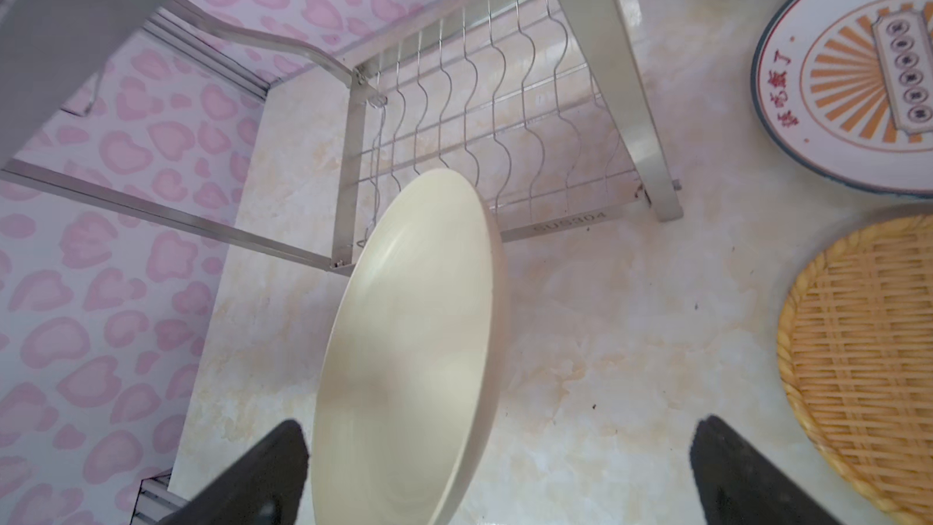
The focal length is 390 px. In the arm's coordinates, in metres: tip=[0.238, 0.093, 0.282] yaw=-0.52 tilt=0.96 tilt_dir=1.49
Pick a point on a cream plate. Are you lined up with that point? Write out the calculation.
Cream plate: pixel (407, 395)
Going straight down, the gripper lands at: (666, 399)
Error right in the image: about -0.122 m
Error up in the image: about 0.006 m
Image right, in the arm's axes = (cos(yaw), sin(yaw)) = (cos(-0.52), sin(-0.52)) = (0.868, -0.497)
Image up, in the arm's axes = (-sin(yaw), cos(yaw)) = (0.497, 0.868)
Move = error right * image right + error up * image up = -0.122 * (0.868, -0.497) + 0.006 * (0.497, 0.868) = (-0.103, 0.066) m
Target = tip + move = (0.238, 0.093) + (-0.103, 0.066) = (0.135, 0.159) m
Length of the move = sqrt((-0.103)^2 + 0.066^2) = 0.122 m
Lined up (within 0.02 m)? 0.122 >= 0.02, so no
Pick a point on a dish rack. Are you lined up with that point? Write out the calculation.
Dish rack: pixel (504, 94)
Going straight down, the gripper lands at: (666, 399)
Error right in the image: about -0.137 m
Error up in the image: about 0.325 m
Image right, in the arm's axes = (cos(yaw), sin(yaw)) = (cos(-0.52), sin(-0.52)) = (0.868, -0.497)
Image up, in the arm's axes = (-sin(yaw), cos(yaw)) = (0.497, 0.868)
Move = error right * image right + error up * image up = -0.137 * (0.868, -0.497) + 0.325 * (0.497, 0.868) = (0.043, 0.350) m
Target = tip + move = (0.238, 0.093) + (0.043, 0.350) = (0.281, 0.443) m
Length of the move = sqrt(0.043^2 + 0.350^2) = 0.353 m
Lined up (within 0.02 m)? 0.353 >= 0.02, so no
